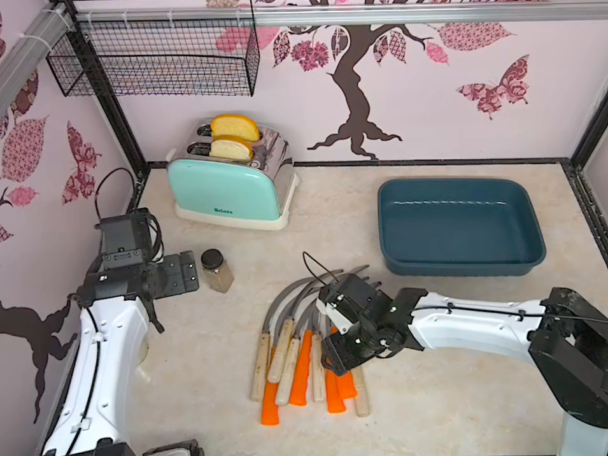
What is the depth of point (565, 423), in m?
0.576
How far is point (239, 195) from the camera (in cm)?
101.9
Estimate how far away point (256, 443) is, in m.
0.809
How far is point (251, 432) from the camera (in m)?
0.823
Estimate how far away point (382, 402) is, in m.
0.850
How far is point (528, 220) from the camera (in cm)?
104.6
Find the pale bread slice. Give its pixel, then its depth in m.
(223, 148), 0.996 m
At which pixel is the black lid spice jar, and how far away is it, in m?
(220, 279), 0.957 m
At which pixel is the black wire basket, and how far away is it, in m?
(96, 59), 0.994 m
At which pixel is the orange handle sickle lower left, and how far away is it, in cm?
(270, 405), 83.1 cm
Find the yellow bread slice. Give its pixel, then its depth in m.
(236, 126), 1.027 m
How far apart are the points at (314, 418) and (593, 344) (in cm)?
51.3
